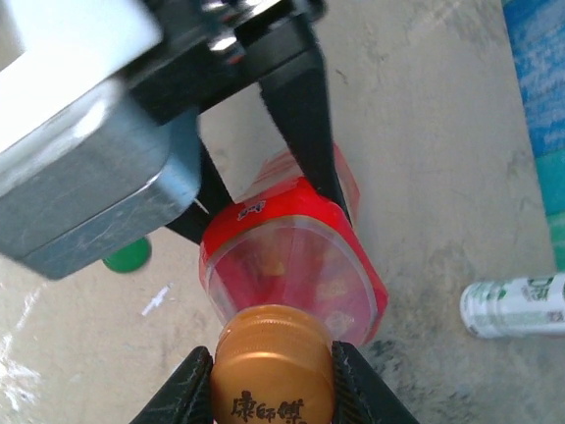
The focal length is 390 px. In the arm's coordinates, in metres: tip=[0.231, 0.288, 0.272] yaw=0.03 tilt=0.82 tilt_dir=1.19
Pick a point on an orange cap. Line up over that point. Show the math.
Orange cap: at (273, 397)
Going straight down, the gripper lands at: (273, 364)
Gap right in the image ≈ -0.006 m
Gap up in the image ≈ -0.005 m
Image right, in the arm's axes = (cos(yaw), sin(yaw)) = (cos(0.03), sin(0.03)) = (1.000, 0.030)
Image up, in the arm's axes = (-sin(yaw), cos(yaw)) = (-0.030, 1.000)
Move = gap right × image right + gap up × image up = -0.006 × (1.000, 0.030) + (-0.005) × (-0.030, 1.000) = (-0.006, -0.005) m
Goal = tip + move = (0.231, 0.288) + (-0.006, -0.005) = (0.225, 0.283) m
Length of the move = √((-0.006)² + (-0.005)²) = 0.008 m
Lined up already (within 0.02 m)? 0.008 < 0.02, so yes
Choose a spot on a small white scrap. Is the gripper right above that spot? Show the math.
Small white scrap: at (160, 298)
Going straight down, the gripper lands at: (273, 364)
Gap right in the image ≈ 0.001 m
Gap up in the image ≈ 0.037 m
Image right, in the arm's axes = (cos(yaw), sin(yaw)) = (cos(0.03), sin(0.03)) = (1.000, 0.030)
Image up, in the arm's axes = (-sin(yaw), cos(yaw)) = (-0.030, 1.000)
Move = gap right × image right + gap up × image up = 0.001 × (1.000, 0.030) + 0.037 × (-0.030, 1.000) = (0.000, 0.037) m
Goal = tip + move = (0.231, 0.288) + (0.000, 0.037) = (0.231, 0.325) m
Length of the move = √(0.000² + 0.037²) = 0.037 m
Lined up (within 0.02 m)? 0.037 ≥ 0.02, so no
